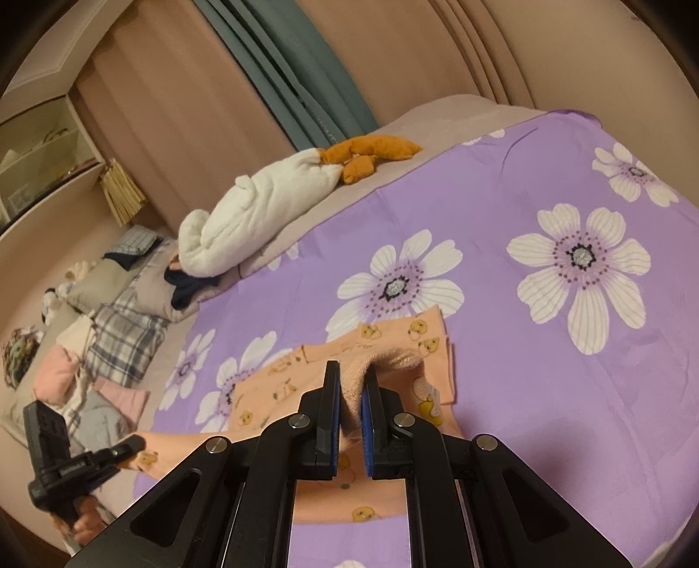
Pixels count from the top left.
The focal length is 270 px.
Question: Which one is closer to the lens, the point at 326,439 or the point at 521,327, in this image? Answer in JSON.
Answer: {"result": "point at 326,439"}

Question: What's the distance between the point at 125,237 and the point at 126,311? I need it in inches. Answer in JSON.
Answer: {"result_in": 24.3}

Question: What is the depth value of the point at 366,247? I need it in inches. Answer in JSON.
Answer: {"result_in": 21.7}

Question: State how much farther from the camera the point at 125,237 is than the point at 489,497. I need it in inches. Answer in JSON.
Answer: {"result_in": 44.3}

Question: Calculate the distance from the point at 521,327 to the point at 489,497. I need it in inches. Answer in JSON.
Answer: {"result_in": 10.4}

